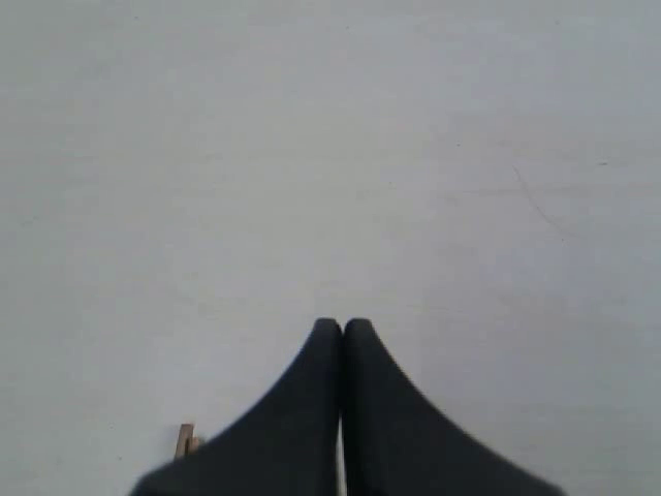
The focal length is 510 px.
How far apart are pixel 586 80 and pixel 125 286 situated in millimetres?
298

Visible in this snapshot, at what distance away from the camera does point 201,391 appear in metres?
0.251

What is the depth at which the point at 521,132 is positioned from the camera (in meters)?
0.305

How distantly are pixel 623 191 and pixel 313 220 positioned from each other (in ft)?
0.573

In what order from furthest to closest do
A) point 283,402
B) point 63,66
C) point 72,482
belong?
1. point 63,66
2. point 72,482
3. point 283,402

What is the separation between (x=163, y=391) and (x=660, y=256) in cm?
26.6

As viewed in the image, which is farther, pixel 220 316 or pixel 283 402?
pixel 220 316

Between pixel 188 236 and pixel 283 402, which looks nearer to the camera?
pixel 283 402

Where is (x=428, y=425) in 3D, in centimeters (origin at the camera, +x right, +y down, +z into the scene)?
(1.4, 2.8, 7.3)

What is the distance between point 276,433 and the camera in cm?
6.9

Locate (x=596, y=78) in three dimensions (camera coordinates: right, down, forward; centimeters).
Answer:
(16.6, -9.3, 31.9)

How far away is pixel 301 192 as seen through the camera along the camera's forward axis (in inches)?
11.56

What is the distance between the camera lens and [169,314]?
0.877 ft

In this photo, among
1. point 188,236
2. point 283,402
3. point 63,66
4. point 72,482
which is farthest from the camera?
point 63,66

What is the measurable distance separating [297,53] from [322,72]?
0.075ft

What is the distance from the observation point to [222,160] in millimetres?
303

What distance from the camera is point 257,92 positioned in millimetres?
322

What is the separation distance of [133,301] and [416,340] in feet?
0.490

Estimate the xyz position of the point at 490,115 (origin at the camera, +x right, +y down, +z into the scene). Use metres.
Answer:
(0.097, -0.068, 0.310)

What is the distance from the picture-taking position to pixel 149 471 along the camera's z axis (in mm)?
238

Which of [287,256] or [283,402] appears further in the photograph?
[287,256]

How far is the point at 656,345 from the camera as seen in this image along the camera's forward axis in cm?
25.5
